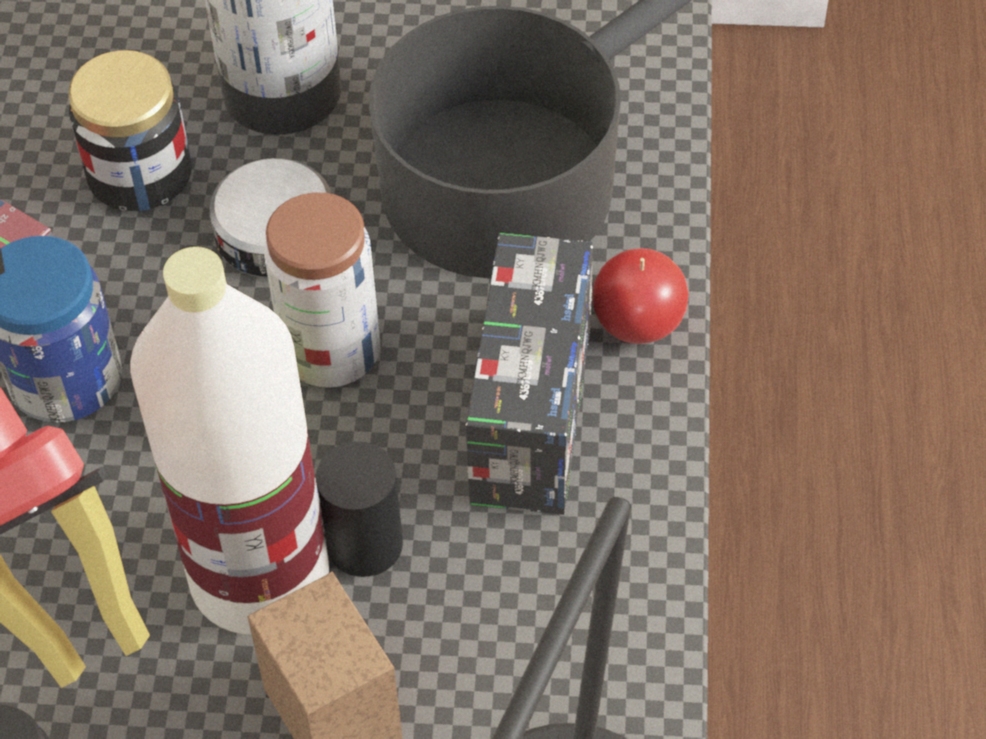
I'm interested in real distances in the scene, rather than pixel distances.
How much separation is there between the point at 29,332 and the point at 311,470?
8.54 inches

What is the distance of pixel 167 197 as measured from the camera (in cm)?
149.3

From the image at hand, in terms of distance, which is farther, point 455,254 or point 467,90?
point 467,90

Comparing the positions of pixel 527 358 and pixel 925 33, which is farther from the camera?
pixel 925 33

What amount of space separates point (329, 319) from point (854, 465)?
1.120 metres

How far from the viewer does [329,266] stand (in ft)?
4.279

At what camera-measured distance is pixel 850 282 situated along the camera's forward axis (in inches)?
97.59

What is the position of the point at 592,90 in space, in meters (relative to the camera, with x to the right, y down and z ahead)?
(0.070, -0.196, 1.489)

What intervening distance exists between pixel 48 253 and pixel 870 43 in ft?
5.228

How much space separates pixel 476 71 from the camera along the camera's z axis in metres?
1.525

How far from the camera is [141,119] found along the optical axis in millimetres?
1426

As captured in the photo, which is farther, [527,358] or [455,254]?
[455,254]

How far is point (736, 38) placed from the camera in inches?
106.48

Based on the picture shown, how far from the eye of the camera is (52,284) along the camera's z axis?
1.323 meters

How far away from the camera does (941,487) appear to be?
2.316m

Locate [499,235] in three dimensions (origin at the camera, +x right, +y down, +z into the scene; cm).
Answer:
(0.4, -8.6, 136.3)

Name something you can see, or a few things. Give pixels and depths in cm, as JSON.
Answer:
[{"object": "pot", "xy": [499, 129], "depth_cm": 153.3}]

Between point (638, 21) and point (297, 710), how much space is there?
55.0 centimetres
